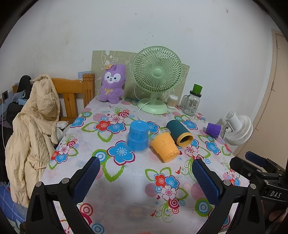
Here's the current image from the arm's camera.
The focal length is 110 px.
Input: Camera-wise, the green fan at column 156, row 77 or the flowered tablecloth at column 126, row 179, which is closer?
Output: flowered tablecloth
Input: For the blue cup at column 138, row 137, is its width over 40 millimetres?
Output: yes
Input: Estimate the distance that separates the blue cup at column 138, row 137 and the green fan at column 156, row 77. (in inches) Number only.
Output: 10.5
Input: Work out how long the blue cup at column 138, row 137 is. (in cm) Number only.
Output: 9.4
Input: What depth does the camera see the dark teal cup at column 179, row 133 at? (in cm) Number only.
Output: 36.9
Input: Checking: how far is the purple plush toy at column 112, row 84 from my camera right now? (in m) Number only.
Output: 0.531
